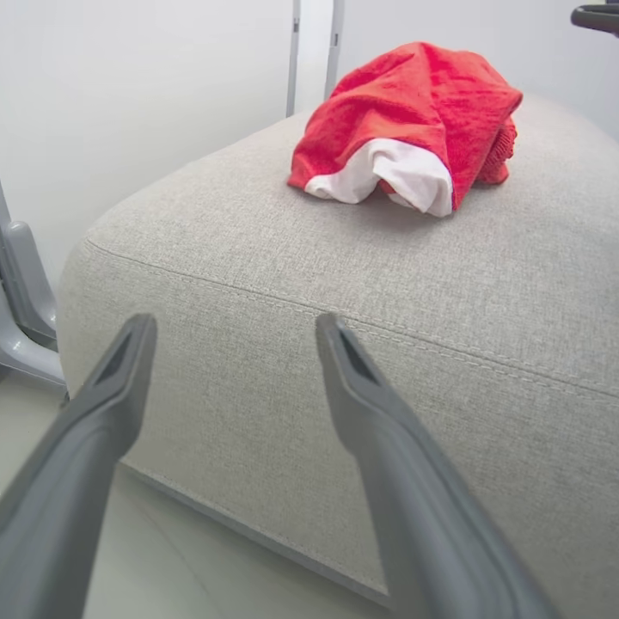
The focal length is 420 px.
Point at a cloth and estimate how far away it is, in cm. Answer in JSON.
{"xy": [410, 131], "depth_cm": 26.6}
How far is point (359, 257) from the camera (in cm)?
28.0
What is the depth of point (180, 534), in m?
0.471
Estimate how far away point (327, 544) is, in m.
0.317
